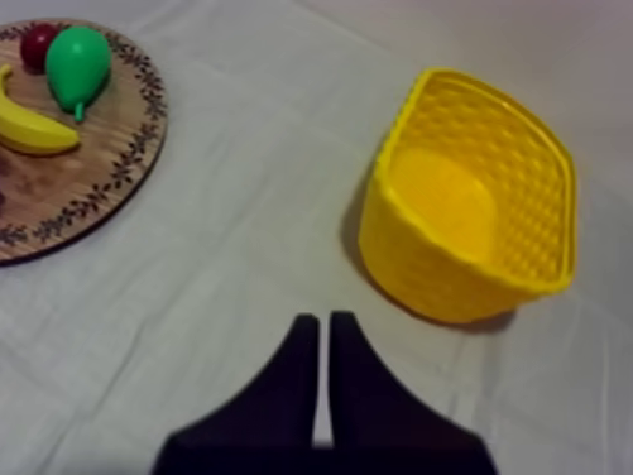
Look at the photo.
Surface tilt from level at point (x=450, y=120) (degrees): 84 deg
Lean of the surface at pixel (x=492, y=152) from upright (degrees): 9 deg
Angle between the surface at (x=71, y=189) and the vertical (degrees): 78 deg
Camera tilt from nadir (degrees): 35 deg
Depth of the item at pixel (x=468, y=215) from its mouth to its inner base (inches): 4 inches
